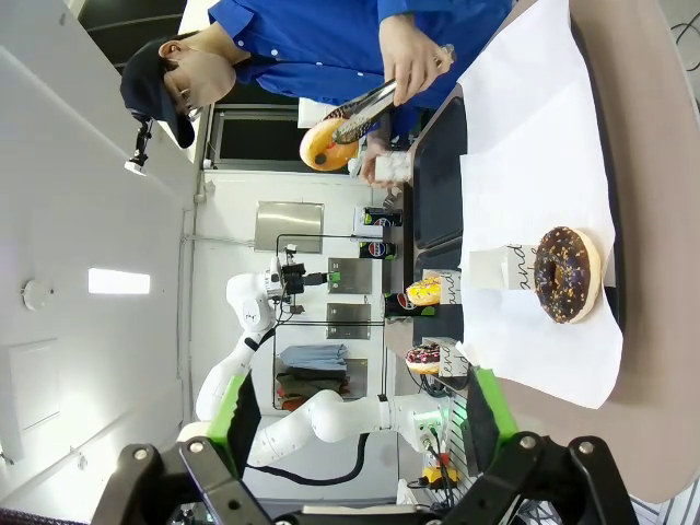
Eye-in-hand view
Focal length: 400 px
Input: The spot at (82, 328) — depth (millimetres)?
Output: 2188 millimetres
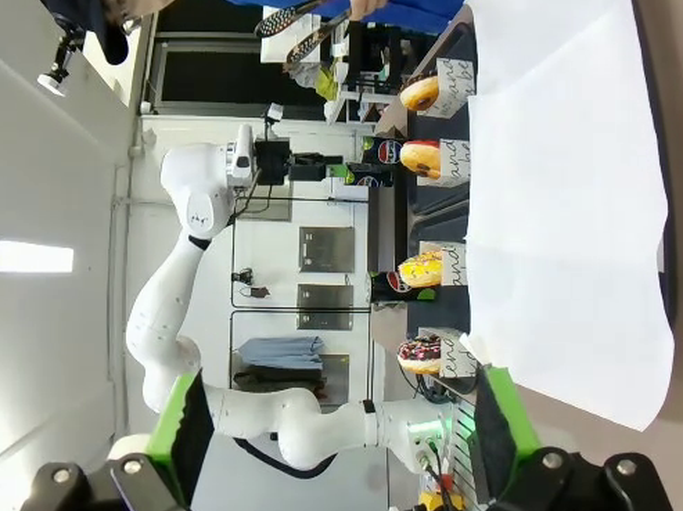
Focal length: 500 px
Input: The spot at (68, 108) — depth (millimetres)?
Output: 2928 millimetres
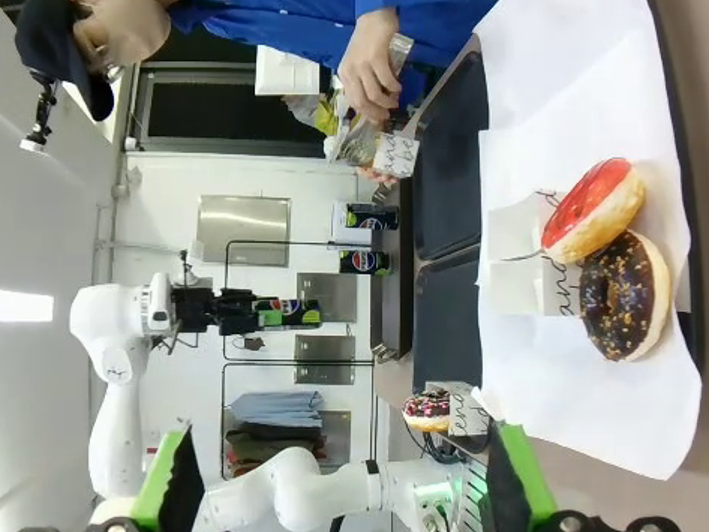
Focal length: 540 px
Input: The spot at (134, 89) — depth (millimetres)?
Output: 4188 millimetres
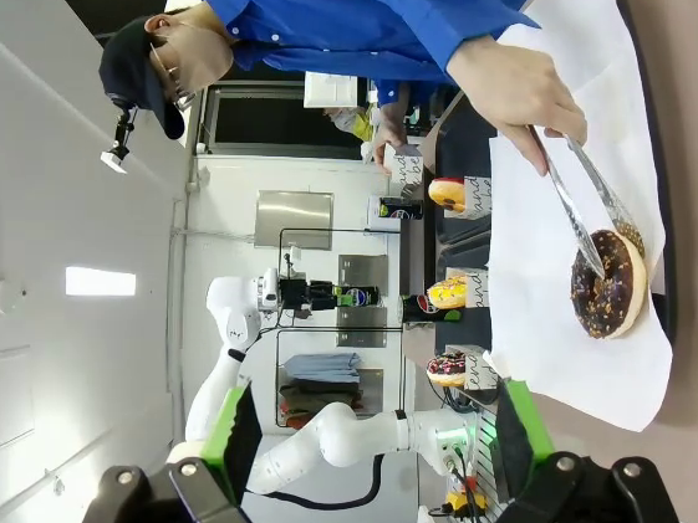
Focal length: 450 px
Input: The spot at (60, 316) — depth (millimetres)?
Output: 2268 millimetres
